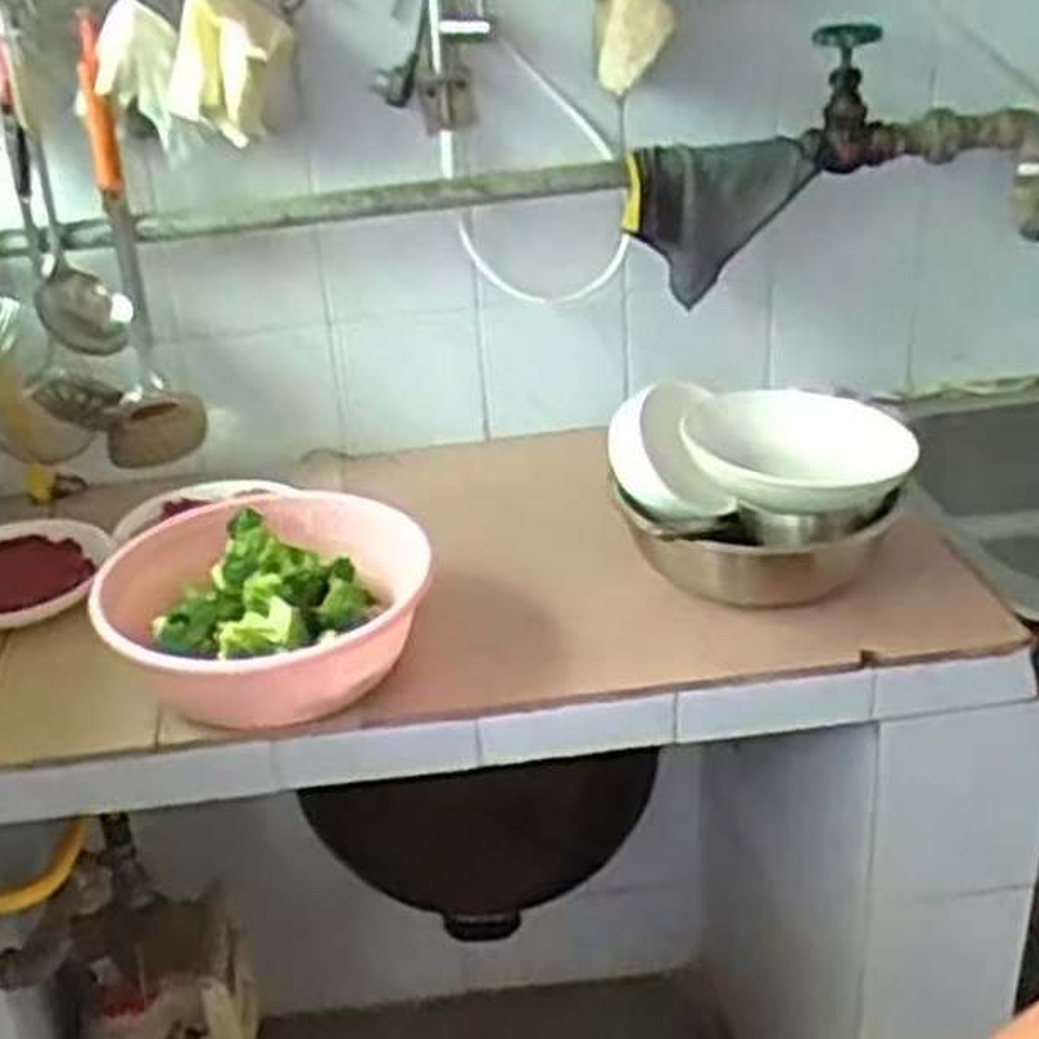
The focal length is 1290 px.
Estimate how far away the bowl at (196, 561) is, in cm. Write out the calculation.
Edge pixels: (88, 594), (427, 592)
Physical size ≈ 25.9 cm
Size in pixels = √((427 − 88)² + (594 − 592)²) = 339 px
Distance = focal length × physical size ÷ size in pixels = 1290 × 25.9 ÷ 339 = 98.6 cm
